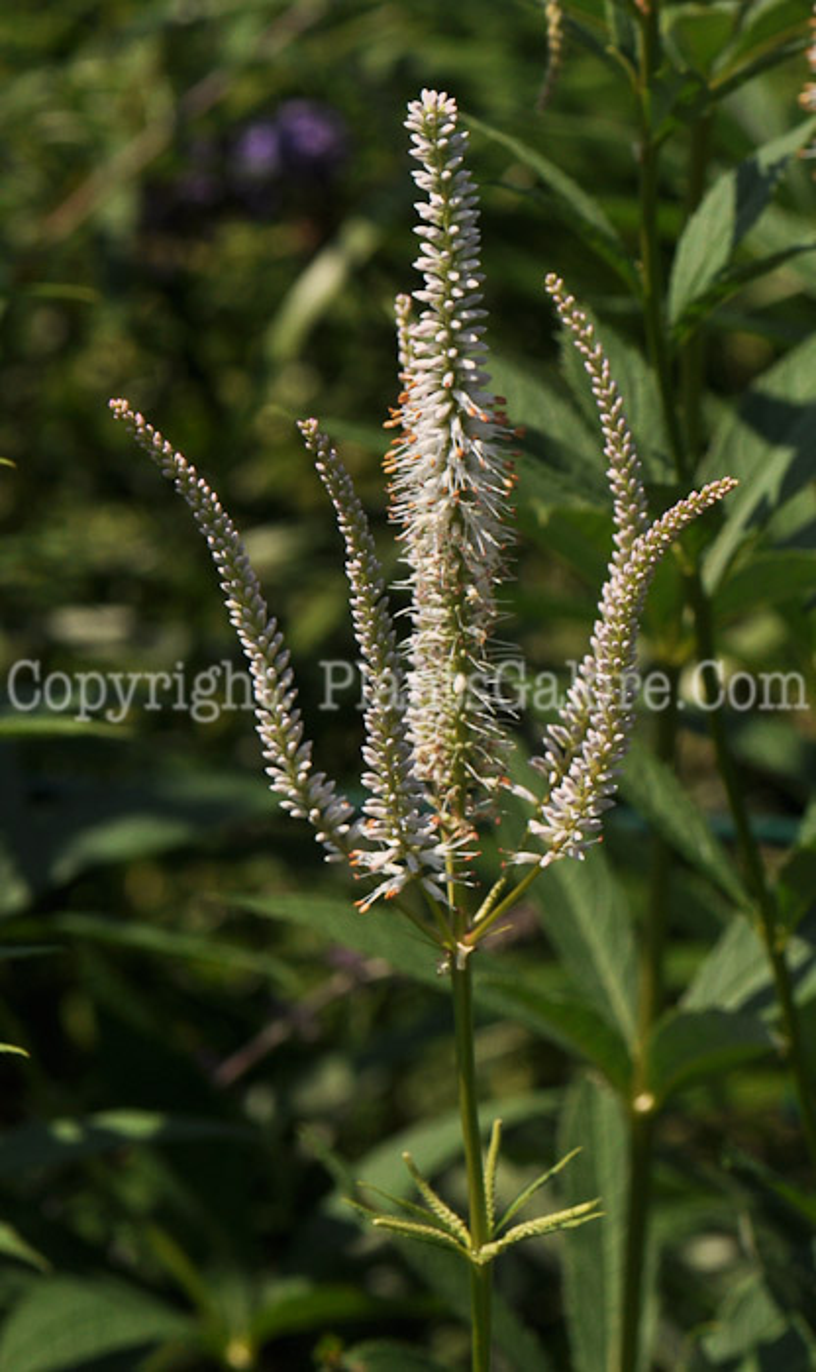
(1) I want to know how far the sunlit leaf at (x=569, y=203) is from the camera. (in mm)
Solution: 536 mm from the camera.
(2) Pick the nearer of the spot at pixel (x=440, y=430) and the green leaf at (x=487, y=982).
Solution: The spot at pixel (x=440, y=430) is nearer.
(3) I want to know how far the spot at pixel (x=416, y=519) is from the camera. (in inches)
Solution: Roughly 15.7 in.
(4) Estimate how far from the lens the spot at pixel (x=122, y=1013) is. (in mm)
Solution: I'd estimate 723 mm.
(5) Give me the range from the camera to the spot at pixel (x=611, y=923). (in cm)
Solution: The depth is 63.1 cm.
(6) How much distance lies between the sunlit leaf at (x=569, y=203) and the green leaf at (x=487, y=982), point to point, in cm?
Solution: Straight line: 17.0 cm.
